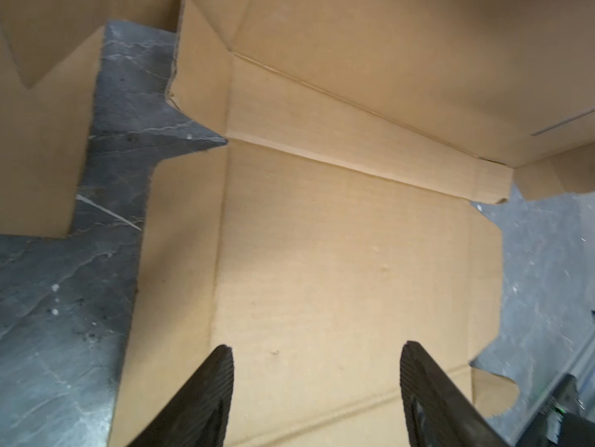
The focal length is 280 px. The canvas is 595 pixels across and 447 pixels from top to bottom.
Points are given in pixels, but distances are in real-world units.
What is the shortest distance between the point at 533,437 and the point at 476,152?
0.34 metres

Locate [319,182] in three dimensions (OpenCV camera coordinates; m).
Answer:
(0.016, -0.028, 0.196)

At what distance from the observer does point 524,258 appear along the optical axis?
1.192ft

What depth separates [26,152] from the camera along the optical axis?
0.407 feet

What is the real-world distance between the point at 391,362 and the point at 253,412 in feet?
0.38

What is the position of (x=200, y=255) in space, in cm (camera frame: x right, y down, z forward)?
(-5.3, 1.6, 16.0)

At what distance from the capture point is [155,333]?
0.15m

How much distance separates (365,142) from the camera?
8.56 inches

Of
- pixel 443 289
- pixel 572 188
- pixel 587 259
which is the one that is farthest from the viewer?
pixel 587 259

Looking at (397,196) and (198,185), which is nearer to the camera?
(198,185)

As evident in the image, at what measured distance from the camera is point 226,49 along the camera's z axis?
159mm

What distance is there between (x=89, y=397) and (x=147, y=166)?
0.10 m

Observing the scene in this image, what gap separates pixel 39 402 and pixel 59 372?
1.1 cm

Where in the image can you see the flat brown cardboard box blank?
[329,269]

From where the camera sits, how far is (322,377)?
19.7 centimetres

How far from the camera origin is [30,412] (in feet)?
0.42

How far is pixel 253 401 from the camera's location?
174 mm

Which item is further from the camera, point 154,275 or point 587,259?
point 587,259
